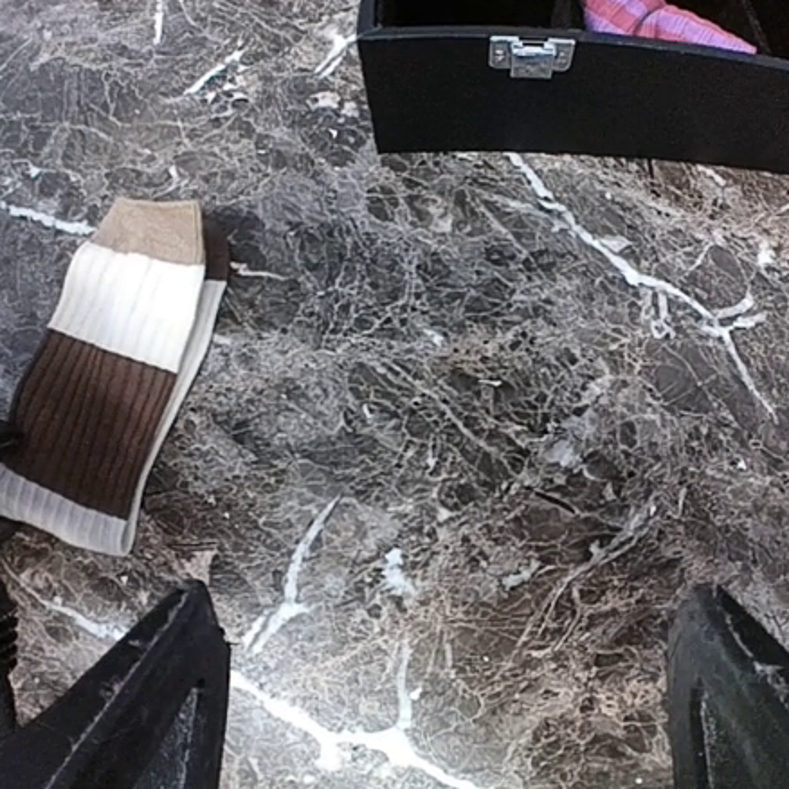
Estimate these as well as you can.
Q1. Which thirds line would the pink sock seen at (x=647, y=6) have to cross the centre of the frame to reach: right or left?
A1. Left

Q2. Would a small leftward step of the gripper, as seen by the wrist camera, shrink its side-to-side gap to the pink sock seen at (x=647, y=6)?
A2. No

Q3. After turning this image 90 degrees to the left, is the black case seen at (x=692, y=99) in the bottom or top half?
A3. Top

